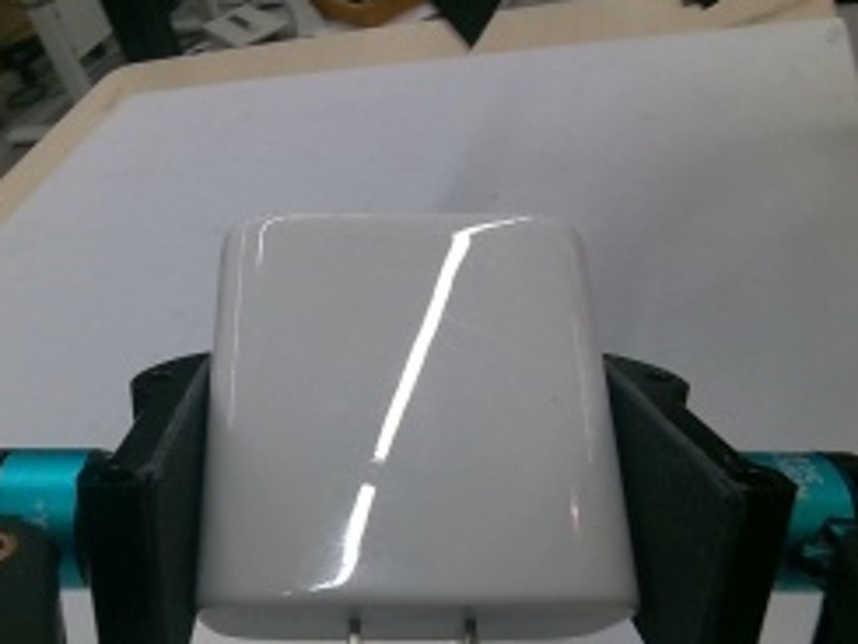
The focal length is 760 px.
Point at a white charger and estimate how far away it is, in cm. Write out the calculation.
Pixel: (418, 512)
Opposite edges: (204, 495), (621, 495)
Span in pixels = 621 - 204 = 417 px
Actual span ≈ 5.0 cm
Distance from the camera = focal length × actual span / span in pixels = 760 × 5.0 / 417 = 9.1 cm
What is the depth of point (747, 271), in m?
0.317
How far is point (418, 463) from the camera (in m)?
0.092
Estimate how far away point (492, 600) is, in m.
0.086
